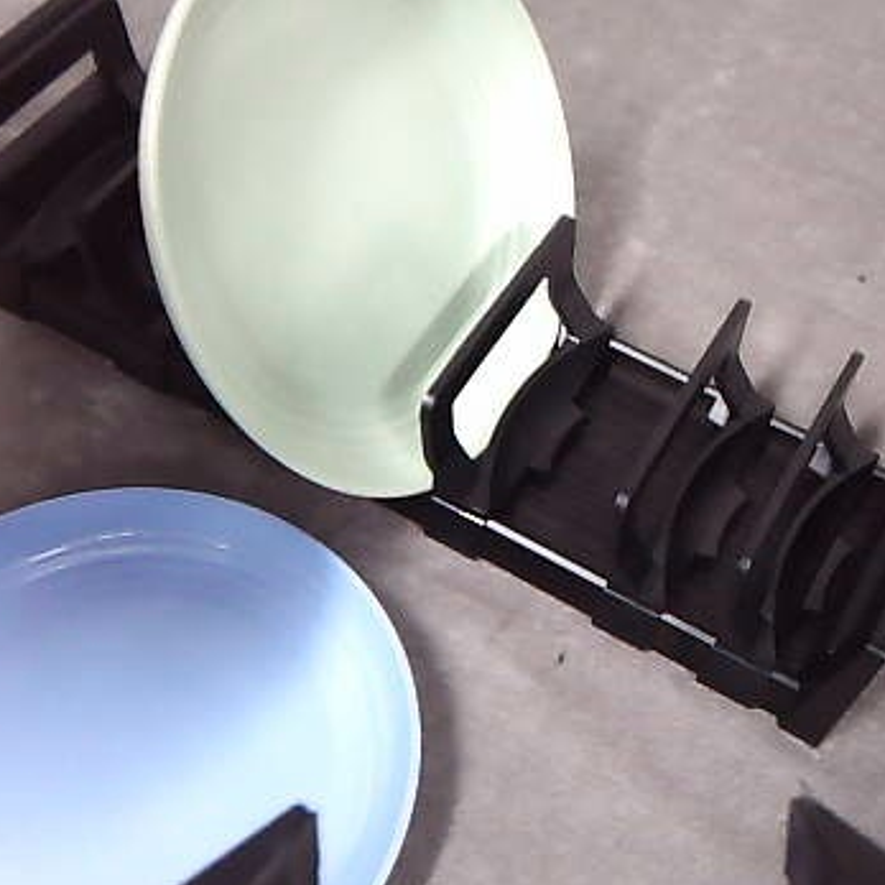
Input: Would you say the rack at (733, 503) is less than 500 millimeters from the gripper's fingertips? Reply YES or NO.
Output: YES
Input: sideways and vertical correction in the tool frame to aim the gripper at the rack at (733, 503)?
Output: right by 71 millimeters, down by 68 millimeters
